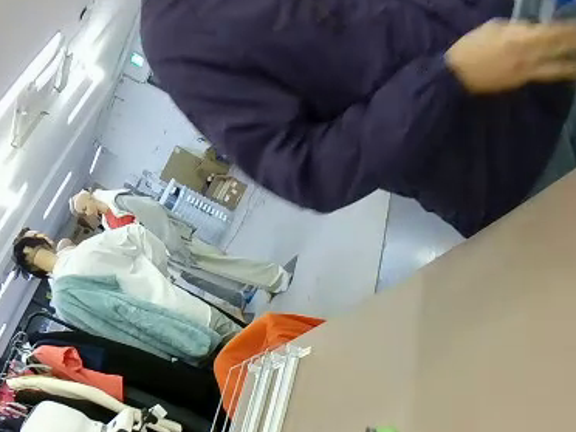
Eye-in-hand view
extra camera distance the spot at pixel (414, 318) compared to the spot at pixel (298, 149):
0.116 m.
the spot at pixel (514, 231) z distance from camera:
0.709 m.
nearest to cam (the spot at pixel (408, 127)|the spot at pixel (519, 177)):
The spot at pixel (408, 127).
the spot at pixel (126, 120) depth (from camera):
5.169 m.
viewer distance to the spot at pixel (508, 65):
0.558 m.
